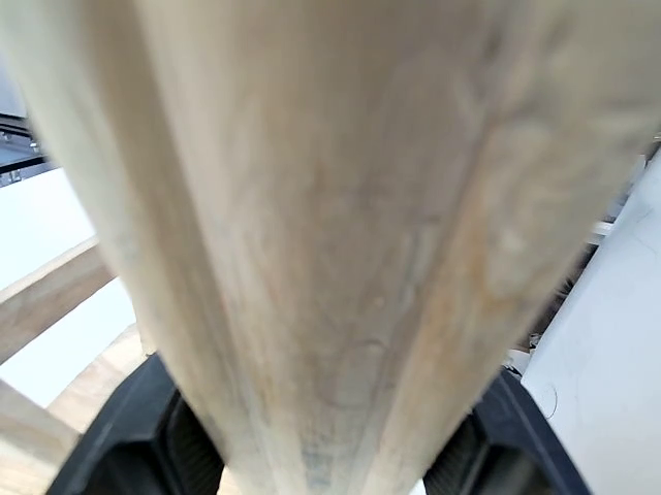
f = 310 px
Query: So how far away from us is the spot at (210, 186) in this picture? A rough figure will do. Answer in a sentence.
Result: The spot at (210, 186) sits about 50mm away.
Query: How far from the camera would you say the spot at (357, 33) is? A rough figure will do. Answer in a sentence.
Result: The spot at (357, 33) sits about 43mm away.
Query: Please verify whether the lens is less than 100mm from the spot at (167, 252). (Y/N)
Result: Y
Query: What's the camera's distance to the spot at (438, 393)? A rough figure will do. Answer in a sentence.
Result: The camera is 62mm from the spot at (438, 393).
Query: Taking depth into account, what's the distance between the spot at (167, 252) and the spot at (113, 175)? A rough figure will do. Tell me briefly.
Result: Looks like 15mm.
